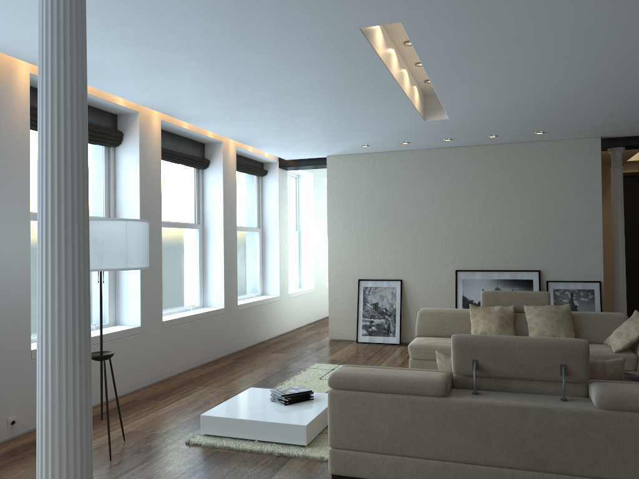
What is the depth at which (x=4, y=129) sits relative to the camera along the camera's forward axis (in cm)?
441

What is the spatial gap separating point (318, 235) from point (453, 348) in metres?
8.15

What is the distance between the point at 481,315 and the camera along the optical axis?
6.54 m

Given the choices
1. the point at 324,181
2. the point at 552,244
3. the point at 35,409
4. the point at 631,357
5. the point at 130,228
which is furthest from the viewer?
the point at 324,181

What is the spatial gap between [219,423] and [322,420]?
2.67 feet

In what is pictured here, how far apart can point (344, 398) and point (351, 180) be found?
18.8ft

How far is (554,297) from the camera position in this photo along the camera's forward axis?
782 cm

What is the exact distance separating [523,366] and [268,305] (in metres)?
6.13

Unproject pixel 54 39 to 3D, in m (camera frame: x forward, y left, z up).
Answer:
(1.88, 0.90, 0.68)

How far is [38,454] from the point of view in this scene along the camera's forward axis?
188cm

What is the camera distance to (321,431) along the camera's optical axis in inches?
175

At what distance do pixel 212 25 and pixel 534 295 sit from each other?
15.9 ft

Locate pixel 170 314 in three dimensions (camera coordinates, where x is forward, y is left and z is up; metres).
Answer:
(7.07, 1.90, -0.95)

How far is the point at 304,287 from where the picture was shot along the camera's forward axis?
37.2 ft

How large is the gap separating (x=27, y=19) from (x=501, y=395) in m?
3.82

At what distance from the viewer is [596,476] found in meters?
3.04

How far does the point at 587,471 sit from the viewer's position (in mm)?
3053

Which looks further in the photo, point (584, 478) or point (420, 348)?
point (420, 348)

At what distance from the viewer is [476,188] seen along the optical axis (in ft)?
27.0

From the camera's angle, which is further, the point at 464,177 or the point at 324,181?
the point at 324,181

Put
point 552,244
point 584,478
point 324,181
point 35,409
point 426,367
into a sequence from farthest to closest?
point 324,181 > point 552,244 > point 426,367 > point 35,409 > point 584,478

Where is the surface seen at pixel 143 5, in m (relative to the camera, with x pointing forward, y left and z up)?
(3.38, 1.07, 1.43)

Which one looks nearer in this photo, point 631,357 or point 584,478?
point 584,478
